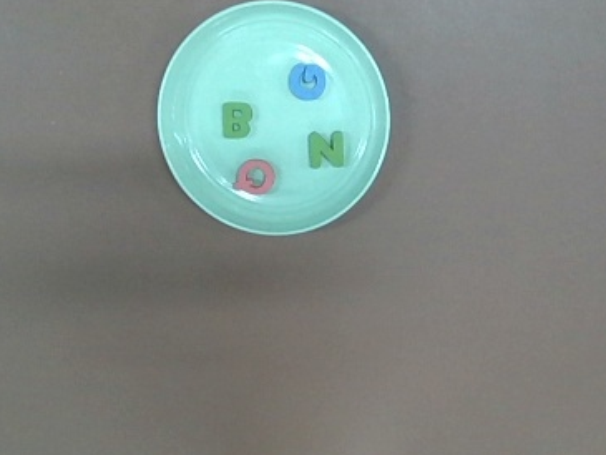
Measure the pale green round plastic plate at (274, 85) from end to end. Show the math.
Real span ~ 19.9 cm
Edges: (273, 0), (273, 234)
Apparent span = 234 - 0 = 234 px
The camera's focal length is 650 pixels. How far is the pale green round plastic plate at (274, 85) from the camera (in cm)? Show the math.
Distance from the camera = focal length * real span / apparent span = 650 * 19.9 / 234 = 55.3 cm
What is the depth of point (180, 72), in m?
0.543
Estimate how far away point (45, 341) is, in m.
0.628
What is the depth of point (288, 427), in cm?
65.4
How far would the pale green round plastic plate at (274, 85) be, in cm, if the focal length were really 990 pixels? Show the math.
Distance from the camera = focal length * real span / apparent span = 990 * 19.9 / 234 = 84.2 cm
